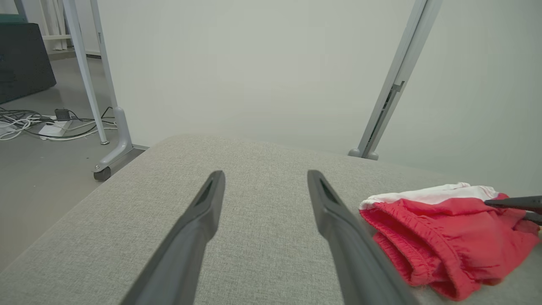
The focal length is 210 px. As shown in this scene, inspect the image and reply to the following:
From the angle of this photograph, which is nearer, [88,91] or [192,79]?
[192,79]

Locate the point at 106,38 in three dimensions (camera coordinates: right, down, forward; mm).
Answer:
(-581, -431, 708)

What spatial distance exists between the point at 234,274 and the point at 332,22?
70.1cm

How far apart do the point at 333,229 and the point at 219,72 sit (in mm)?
757

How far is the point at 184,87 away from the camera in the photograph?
0.767m

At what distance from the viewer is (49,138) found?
108.5cm

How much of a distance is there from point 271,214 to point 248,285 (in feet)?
0.302

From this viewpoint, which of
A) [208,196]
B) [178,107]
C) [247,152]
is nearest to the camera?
[208,196]

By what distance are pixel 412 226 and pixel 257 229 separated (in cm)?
16.8

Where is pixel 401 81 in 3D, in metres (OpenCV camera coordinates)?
(0.429, -0.258, 0.663)

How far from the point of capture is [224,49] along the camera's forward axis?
0.686 m

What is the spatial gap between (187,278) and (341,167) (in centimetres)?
39.0

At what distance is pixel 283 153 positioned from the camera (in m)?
0.427

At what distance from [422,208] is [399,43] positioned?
581 millimetres

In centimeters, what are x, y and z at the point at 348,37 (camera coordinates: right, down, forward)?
(23.8, -37.6, 62.2)

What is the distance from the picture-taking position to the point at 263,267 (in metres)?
0.210

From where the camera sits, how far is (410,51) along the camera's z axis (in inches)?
24.32

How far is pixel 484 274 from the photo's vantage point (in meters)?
0.180

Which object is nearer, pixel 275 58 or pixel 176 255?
pixel 176 255

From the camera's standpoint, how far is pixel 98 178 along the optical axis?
848 millimetres

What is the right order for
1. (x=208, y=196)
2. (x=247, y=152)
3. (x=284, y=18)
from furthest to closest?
1. (x=284, y=18)
2. (x=247, y=152)
3. (x=208, y=196)

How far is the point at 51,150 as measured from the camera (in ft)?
3.300

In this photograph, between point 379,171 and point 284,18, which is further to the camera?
point 284,18
